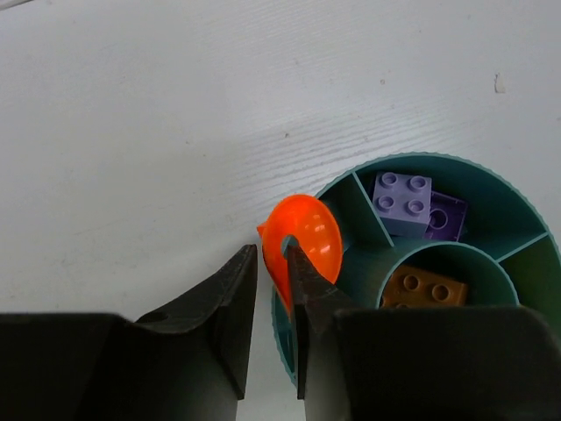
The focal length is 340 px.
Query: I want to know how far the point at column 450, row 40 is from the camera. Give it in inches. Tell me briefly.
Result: 10.6in, roughly.
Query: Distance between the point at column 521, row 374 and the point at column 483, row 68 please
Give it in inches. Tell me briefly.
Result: My estimate is 12.0in.
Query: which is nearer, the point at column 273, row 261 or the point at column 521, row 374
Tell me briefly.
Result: The point at column 521, row 374 sits closer.
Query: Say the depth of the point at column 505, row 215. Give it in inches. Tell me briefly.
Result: 7.4in.
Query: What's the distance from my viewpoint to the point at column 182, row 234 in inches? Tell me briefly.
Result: Looks like 10.2in.
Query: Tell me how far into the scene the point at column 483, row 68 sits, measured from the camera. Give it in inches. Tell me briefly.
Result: 10.6in, roughly.
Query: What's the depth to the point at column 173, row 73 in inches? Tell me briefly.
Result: 10.3in.
